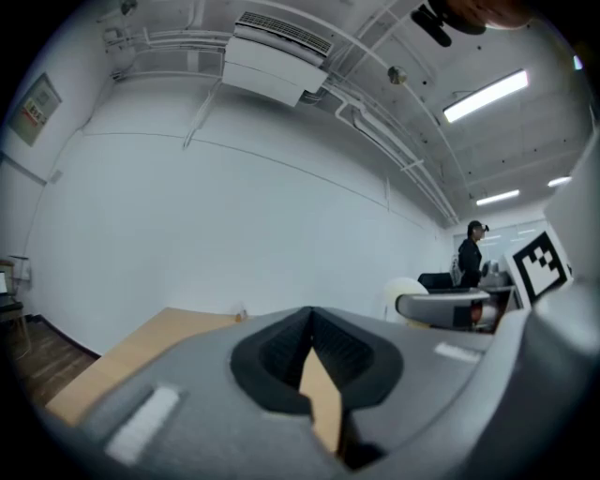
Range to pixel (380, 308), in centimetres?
Approx. 159.5 centimetres.
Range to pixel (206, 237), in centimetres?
Approx. 89.3 centimetres.
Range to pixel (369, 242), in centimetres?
Approx. 164.6 centimetres.
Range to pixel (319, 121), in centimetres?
Approx. 161.7 centimetres.
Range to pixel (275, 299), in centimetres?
Approx. 104.6 centimetres.
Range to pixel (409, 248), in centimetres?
Approx. 215.1 centimetres.
